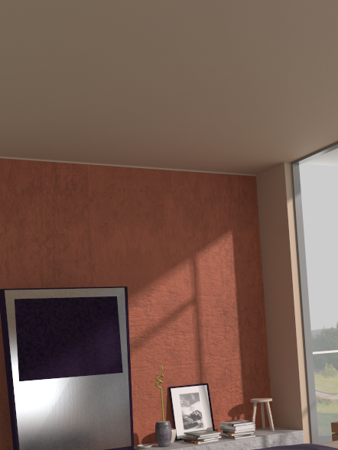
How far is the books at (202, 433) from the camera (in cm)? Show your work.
Opposite edges: (184, 433), (220, 432)
Physical size ≈ 35.9 cm
Apparent size = √((220 - 184)² + (433 - 432)²) = 36 px
Focal length ≈ 680 px
Distance = focal length × physical size / apparent size = 680 × 35.9 / 36 = 678.1 cm
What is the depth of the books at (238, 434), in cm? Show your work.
Opposite edges: (221, 435), (254, 433)
Physical size ≈ 34.2 cm
Apparent size = √((254 - 221)² + (435 - 433)²) = 33 px
Distance = focal length × physical size / apparent size = 680 × 34.2 / 33 = 704.7 cm
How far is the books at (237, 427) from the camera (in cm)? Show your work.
Opposite edges: (219, 428), (254, 425)
Physical size ≈ 36.7 cm
Apparent size = √((254 - 219)² + (428 - 425)²) = 35 px
Distance = focal length × physical size / apparent size = 680 × 36.7 / 35 = 713.0 cm
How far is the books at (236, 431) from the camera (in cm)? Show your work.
Opposite edges: (220, 431), (255, 430)
Physical size ≈ 35.6 cm
Apparent size = √((255 - 220)² + (431 - 430)²) = 35 px
Distance = focal length × physical size / apparent size = 680 × 35.6 / 35 = 691.7 cm
